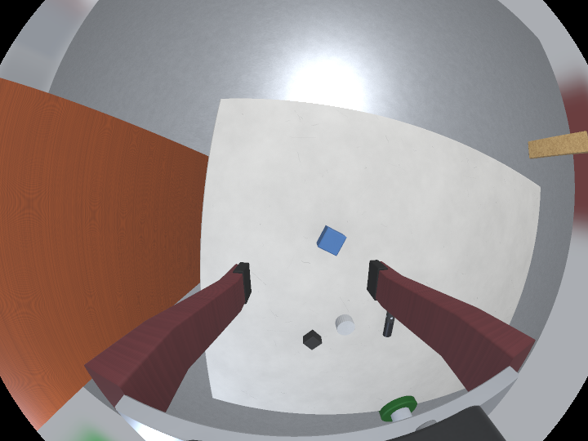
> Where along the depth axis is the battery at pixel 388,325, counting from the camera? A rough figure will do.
260mm.
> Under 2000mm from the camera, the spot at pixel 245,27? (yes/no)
Yes.
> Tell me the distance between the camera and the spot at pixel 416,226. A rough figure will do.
256mm.
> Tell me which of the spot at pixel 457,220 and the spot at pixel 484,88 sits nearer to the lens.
The spot at pixel 457,220.
